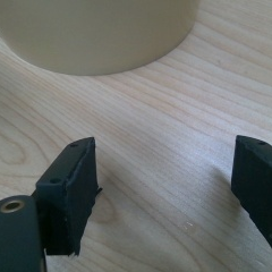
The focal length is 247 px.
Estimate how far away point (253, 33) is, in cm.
15.5
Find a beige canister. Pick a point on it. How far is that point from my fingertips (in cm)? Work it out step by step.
Where the fingertips would meet: pixel (164, 154), depth: about 11.2 cm
Beige canister: pixel (87, 29), depth: about 11.0 cm
Forward = object depth - fingertip depth = 11.0 - 11.2 = -0.2 cm
Right of the fingertips: about -3.4 cm
Down from the fingertips: about -5.6 cm
Straight-line distance = sqrt(forward^2 + right^2 + down^2) = sqrt((-0.2)^2 + (-3.4)^2 + (-5.6)^2) = 6.6 cm
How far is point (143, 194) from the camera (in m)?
0.107
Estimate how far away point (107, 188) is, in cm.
10.8
